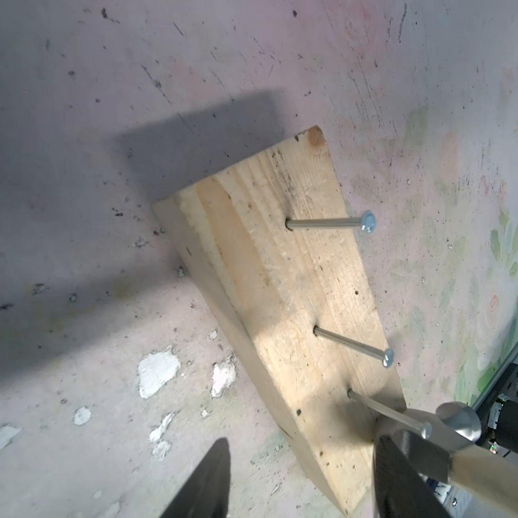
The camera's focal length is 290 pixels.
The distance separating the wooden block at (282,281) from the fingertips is 6 cm.
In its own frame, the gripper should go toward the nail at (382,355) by 3 cm right and 1 cm up.
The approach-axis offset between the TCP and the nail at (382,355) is 3 cm.
